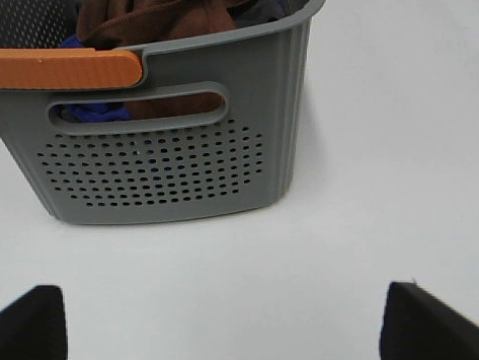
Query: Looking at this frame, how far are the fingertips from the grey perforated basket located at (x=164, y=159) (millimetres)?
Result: Approx. 270 millimetres
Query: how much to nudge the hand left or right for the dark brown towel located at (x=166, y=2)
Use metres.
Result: Left: 0.042 metres
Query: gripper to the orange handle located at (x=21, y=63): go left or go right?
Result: Left
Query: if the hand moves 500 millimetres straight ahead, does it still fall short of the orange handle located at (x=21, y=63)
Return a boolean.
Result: False
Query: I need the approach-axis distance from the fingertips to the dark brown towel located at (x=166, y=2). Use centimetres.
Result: Approx. 34.4 centimetres
